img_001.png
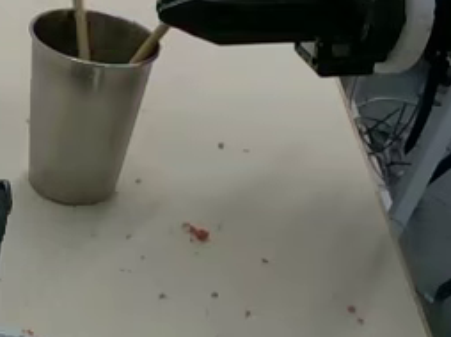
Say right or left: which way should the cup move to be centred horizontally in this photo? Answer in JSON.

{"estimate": "right"}

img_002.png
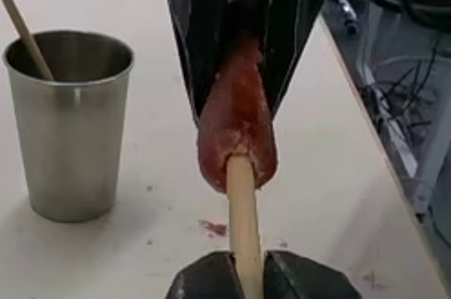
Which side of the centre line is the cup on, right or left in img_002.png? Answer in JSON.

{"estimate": "left"}

